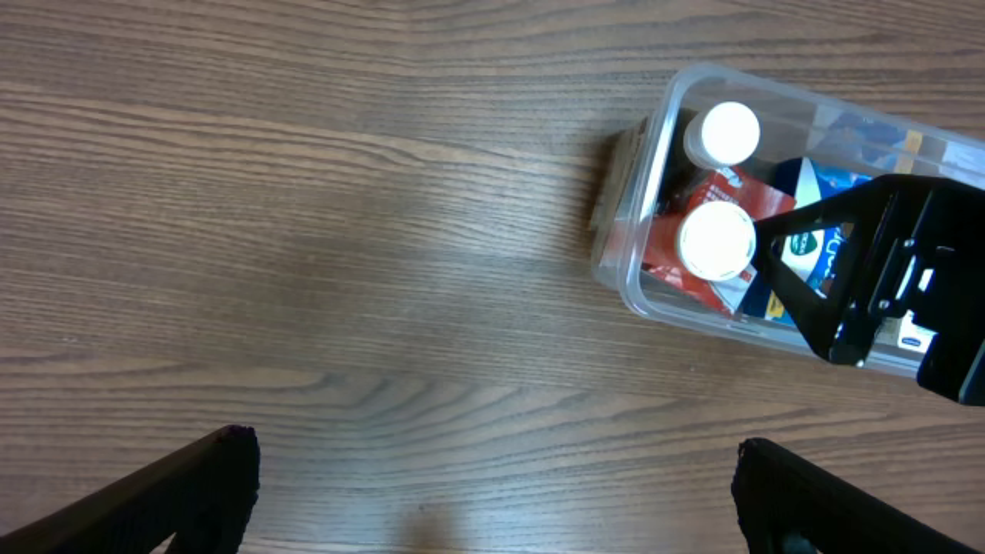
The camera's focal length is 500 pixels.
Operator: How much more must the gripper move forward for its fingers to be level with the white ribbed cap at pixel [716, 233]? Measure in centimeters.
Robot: ~12.8cm
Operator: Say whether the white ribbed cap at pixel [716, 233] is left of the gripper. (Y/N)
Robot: N
